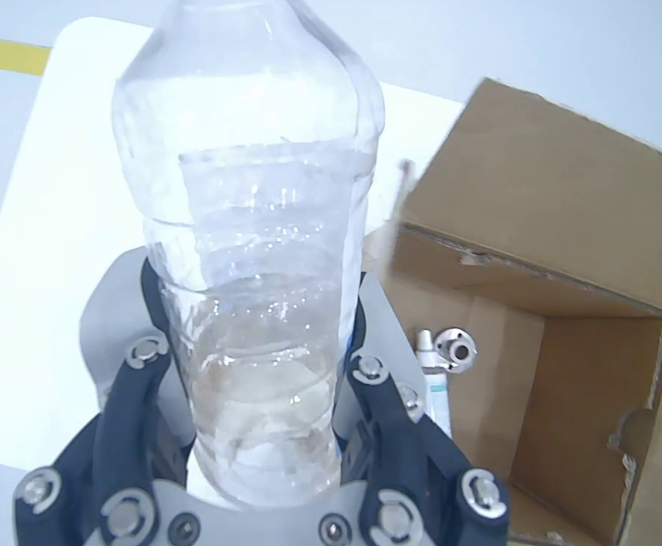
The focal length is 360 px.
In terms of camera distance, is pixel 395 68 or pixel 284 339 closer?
pixel 284 339

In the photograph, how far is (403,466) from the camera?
71 mm

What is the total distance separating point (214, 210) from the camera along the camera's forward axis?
0.07m

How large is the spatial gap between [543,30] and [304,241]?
1.74 metres

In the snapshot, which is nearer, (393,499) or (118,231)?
(393,499)

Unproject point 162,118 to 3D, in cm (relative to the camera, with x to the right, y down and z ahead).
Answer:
(-3.2, -3.0, 6.4)

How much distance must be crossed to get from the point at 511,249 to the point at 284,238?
0.853 ft

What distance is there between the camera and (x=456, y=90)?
1.25m

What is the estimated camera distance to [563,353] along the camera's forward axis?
0.43 meters

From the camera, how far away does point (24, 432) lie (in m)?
0.35

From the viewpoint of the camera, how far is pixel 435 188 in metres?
0.27

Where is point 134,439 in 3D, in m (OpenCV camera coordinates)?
(-0.039, 0.034, 0.065)

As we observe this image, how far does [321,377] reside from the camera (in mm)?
98

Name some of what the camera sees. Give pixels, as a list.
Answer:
- clear plastic bottle (255, 196)
- small white spray bottle (434, 382)

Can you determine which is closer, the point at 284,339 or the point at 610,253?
the point at 284,339

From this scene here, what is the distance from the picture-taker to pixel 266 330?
0.280ft

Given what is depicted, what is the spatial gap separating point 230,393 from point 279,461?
3.1 centimetres

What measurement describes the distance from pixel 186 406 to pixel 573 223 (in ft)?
0.98
